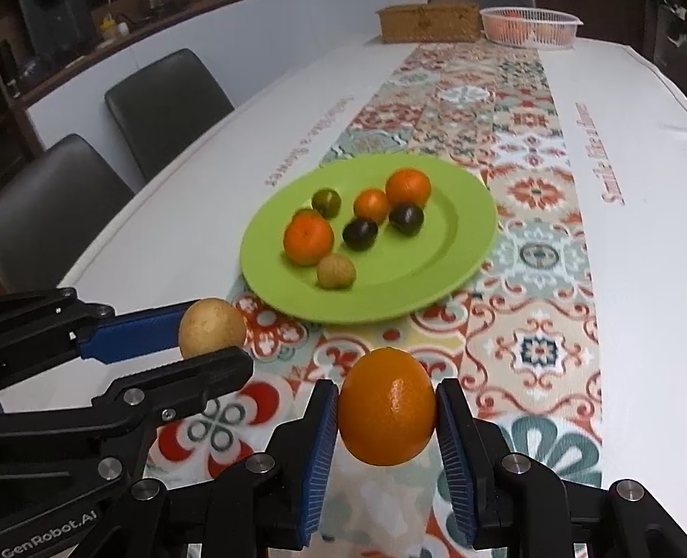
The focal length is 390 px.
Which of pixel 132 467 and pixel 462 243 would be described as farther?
pixel 462 243

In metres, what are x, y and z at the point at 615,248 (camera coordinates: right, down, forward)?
(0.225, -0.026, 0.267)

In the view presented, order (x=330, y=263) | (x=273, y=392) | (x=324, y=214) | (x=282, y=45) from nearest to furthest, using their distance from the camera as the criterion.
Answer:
1. (x=273, y=392)
2. (x=330, y=263)
3. (x=324, y=214)
4. (x=282, y=45)

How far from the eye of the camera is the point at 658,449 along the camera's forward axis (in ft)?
0.51

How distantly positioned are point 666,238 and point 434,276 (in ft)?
0.74

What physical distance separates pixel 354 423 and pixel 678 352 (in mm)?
239

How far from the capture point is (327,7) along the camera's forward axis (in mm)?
1669

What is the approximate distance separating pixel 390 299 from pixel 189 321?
0.509 feet

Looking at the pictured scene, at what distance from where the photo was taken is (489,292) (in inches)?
10.59

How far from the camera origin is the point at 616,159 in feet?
1.17

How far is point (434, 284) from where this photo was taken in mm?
262

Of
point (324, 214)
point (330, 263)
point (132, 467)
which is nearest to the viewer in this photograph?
point (132, 467)

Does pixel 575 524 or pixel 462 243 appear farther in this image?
pixel 462 243

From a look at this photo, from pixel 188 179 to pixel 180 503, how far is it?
533 mm

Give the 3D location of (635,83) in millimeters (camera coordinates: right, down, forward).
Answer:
(549, -388, 526)

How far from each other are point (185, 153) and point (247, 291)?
40.9 centimetres

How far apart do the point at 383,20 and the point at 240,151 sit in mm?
630

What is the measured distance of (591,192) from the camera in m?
0.32

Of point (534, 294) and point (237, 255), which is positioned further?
point (237, 255)

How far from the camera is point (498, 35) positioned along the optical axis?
0.75m

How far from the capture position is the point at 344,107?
23.11 inches

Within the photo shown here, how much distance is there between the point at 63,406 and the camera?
28.2 centimetres

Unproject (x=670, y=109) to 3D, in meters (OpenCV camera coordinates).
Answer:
(0.535, -0.293, 0.435)
